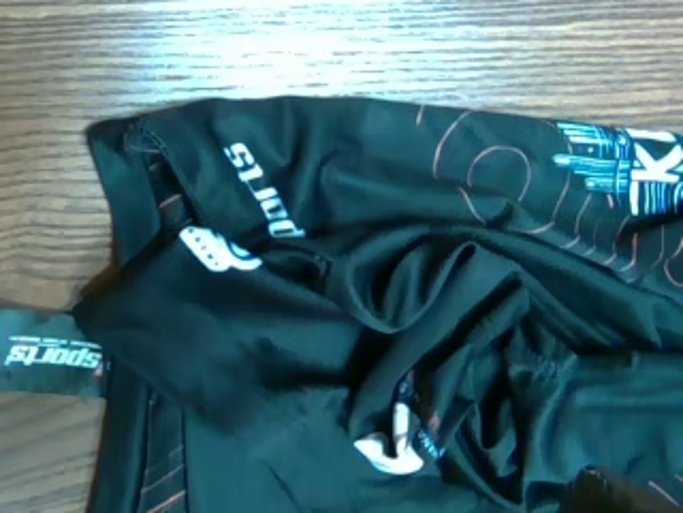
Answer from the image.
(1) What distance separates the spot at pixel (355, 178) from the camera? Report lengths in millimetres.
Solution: 247mm.
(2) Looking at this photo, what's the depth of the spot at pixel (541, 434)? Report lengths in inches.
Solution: 10.9in.
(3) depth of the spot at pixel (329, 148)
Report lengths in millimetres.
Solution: 245mm.
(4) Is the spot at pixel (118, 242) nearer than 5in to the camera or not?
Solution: No.
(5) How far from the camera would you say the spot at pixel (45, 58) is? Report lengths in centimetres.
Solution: 21.6cm.
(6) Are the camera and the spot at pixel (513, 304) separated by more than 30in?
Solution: No.
